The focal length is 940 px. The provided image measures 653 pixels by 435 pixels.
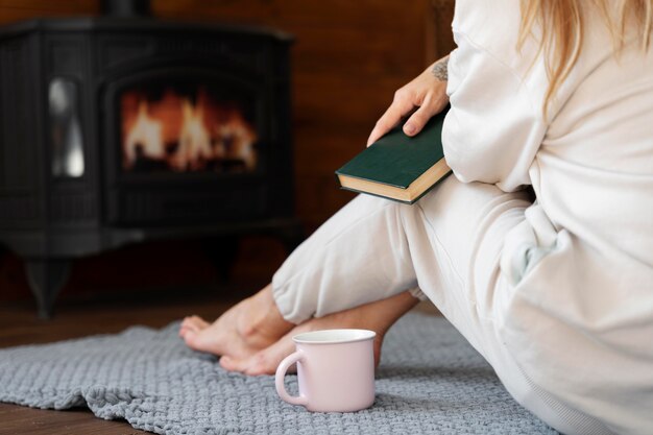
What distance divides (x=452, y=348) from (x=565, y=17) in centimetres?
99

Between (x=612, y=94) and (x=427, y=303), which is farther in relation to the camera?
(x=427, y=303)

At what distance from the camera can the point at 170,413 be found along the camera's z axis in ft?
4.19

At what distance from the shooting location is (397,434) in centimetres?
115

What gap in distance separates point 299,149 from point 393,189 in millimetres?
2120

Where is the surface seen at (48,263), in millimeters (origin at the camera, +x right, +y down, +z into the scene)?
(-724, 120, 2449)

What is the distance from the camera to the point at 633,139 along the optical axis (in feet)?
3.00

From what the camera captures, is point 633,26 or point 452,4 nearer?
point 633,26

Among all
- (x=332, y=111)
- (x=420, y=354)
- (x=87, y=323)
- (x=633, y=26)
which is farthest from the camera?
(x=332, y=111)

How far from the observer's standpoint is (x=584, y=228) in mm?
939

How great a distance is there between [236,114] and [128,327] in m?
0.71

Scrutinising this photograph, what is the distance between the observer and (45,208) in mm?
2430

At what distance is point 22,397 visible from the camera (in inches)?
56.8

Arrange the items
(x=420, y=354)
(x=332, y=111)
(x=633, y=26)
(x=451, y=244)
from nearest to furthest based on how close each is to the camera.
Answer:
(x=633, y=26), (x=451, y=244), (x=420, y=354), (x=332, y=111)

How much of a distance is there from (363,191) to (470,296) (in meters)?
0.24

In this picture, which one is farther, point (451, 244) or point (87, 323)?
point (87, 323)

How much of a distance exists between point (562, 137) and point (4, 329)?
1.70 m

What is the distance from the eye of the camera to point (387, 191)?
119 cm

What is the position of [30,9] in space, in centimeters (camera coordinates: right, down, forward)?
(-87, -61, 277)

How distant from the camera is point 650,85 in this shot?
92cm

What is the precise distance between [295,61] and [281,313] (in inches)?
74.5

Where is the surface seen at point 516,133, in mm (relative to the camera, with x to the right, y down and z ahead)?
(196, -87, 967)

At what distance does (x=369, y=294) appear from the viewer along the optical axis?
4.50 ft
